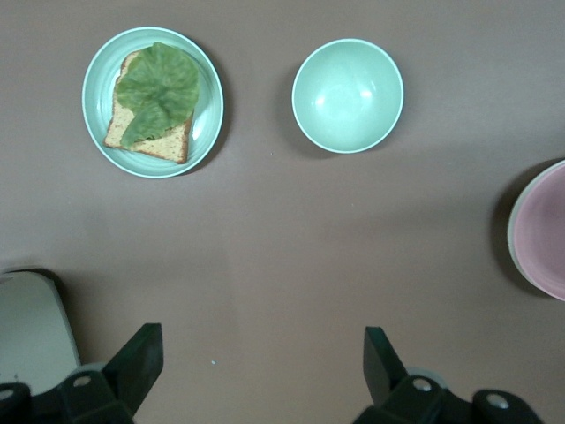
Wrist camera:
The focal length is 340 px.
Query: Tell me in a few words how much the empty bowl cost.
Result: Can't tell from the photo.
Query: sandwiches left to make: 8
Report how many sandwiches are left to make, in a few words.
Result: 8 sandwiches
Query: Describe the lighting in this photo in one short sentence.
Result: The scene is evenly lit, with soft shadows beside the dishes.
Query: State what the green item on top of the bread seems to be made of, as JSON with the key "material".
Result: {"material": "leafy vegetable, likely lettuce"}
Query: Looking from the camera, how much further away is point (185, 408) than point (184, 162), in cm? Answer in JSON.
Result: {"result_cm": 9.0}
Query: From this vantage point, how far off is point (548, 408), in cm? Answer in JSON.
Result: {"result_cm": 52.6}
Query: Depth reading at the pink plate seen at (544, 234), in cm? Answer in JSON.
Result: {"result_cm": 46.5}
